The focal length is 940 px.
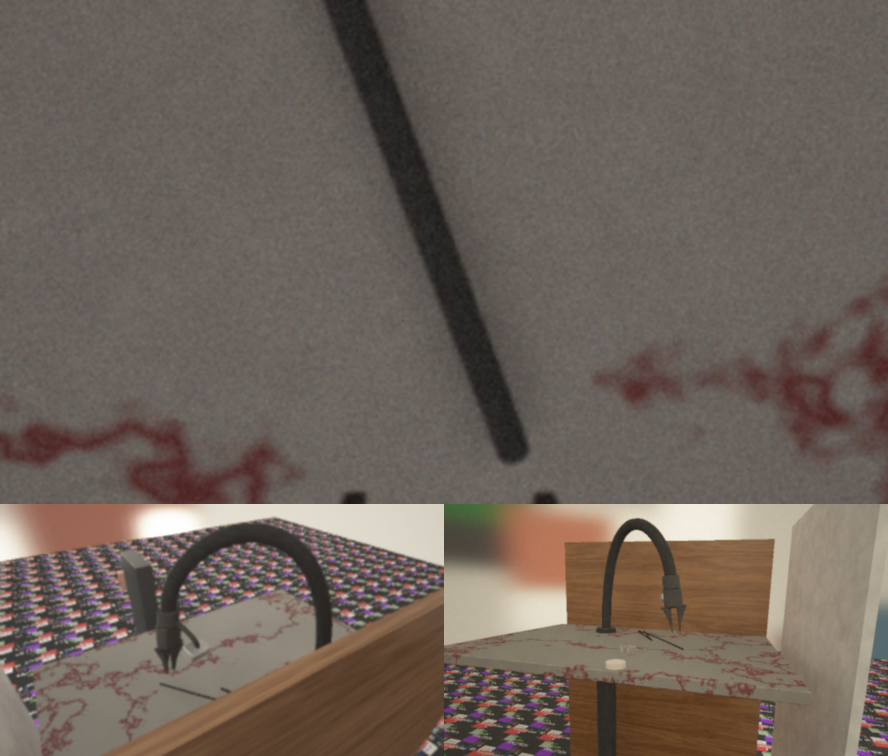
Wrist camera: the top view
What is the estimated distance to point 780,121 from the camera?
17.5 cm

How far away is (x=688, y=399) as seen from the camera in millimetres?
200

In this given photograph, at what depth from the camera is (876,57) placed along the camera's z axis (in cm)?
17.2

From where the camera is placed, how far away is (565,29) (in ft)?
0.531

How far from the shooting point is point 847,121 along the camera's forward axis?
177 millimetres

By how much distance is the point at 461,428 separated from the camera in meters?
0.195

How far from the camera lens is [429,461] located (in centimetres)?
19.8
